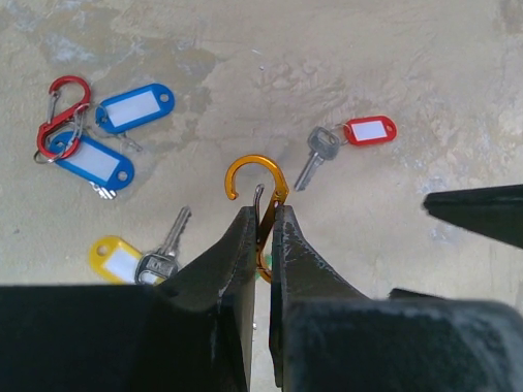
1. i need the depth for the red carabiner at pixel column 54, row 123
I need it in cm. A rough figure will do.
The depth is 23 cm.
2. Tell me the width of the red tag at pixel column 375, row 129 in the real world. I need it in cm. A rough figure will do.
2 cm, roughly.
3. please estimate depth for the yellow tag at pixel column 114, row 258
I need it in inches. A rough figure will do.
9 in, roughly.
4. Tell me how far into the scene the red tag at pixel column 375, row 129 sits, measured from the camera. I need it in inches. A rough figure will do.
The camera is 12 in from the red tag at pixel column 375, row 129.
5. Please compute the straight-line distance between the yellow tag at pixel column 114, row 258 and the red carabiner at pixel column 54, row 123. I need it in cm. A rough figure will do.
About 9 cm, straight-line.
